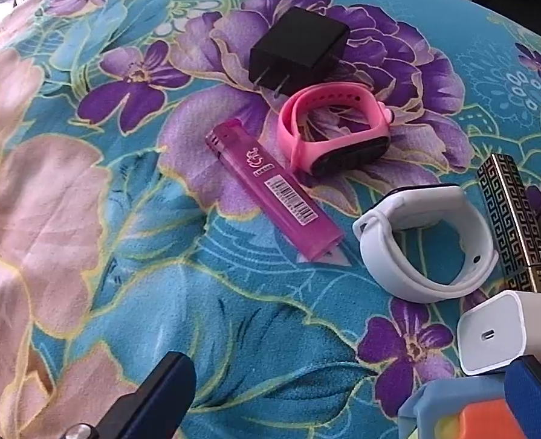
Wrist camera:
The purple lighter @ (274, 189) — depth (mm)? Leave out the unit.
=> 157
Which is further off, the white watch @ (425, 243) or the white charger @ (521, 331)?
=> white watch
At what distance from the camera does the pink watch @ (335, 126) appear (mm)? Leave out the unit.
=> 190
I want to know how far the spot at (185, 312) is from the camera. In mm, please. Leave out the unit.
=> 136
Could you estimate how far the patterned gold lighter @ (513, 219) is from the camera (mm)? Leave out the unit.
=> 149
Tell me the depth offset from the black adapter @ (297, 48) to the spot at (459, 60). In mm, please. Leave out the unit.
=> 44
